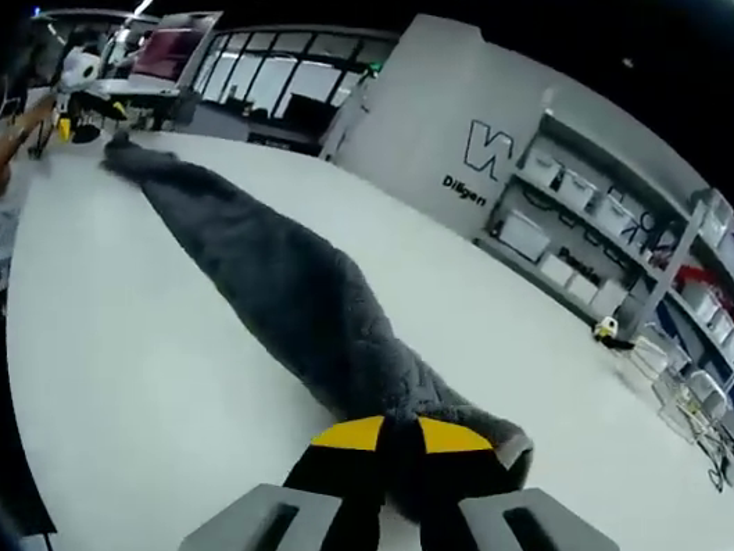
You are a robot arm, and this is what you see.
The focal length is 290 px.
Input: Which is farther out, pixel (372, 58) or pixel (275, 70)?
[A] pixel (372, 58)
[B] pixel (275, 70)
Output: [B] pixel (275, 70)
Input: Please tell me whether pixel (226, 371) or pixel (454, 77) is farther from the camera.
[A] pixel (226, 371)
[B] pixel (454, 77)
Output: [B] pixel (454, 77)
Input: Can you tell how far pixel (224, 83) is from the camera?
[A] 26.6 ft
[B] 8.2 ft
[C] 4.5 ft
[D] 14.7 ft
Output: [D] 14.7 ft
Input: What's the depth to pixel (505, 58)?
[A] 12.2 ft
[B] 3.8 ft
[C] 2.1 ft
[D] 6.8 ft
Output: [D] 6.8 ft
